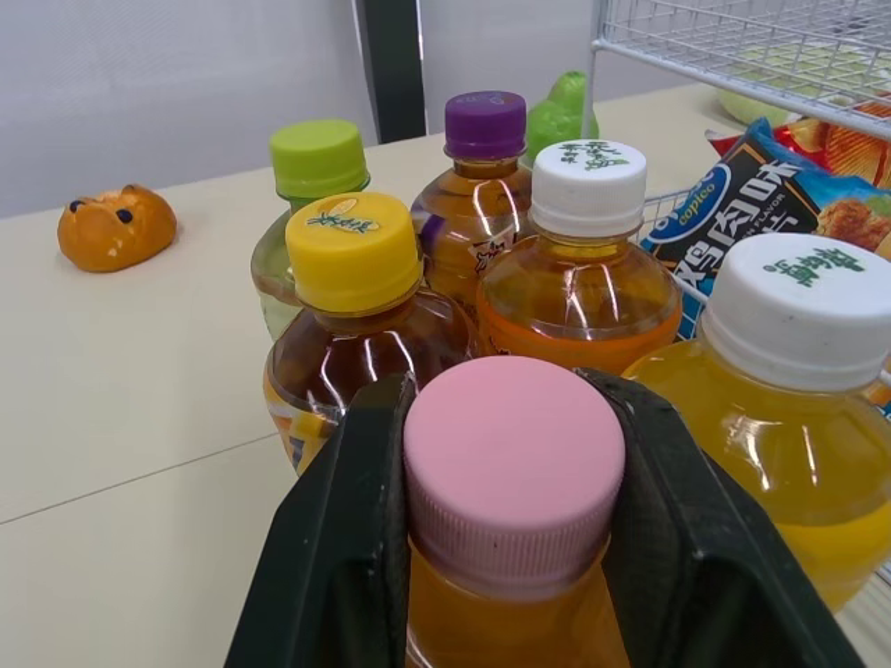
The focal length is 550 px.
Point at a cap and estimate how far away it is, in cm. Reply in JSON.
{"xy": [515, 446], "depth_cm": 7.5}
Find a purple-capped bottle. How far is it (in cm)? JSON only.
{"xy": [468, 215], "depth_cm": 20.5}
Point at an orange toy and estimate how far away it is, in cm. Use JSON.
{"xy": [116, 230], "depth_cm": 41.8}
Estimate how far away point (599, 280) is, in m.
0.150
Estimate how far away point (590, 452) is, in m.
0.074
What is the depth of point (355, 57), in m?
0.709
